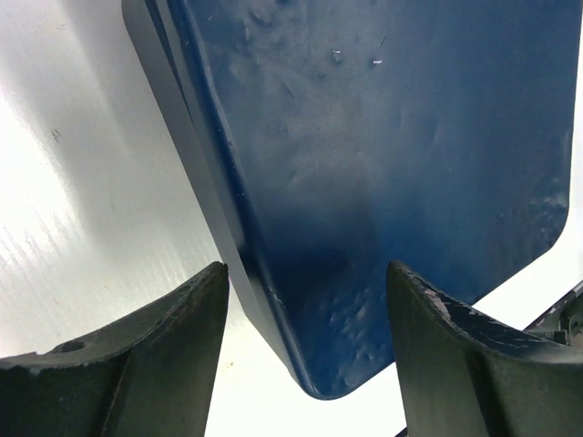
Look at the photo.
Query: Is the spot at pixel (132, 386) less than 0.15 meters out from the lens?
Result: Yes.
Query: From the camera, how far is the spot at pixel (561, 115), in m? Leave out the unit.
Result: 0.184
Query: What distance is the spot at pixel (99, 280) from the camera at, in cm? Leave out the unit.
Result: 17.5
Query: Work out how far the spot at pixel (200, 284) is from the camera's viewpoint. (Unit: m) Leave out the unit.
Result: 0.119
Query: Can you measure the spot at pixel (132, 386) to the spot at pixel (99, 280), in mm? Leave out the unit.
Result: 119
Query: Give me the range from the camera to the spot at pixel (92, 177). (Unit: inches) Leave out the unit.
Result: 6.4
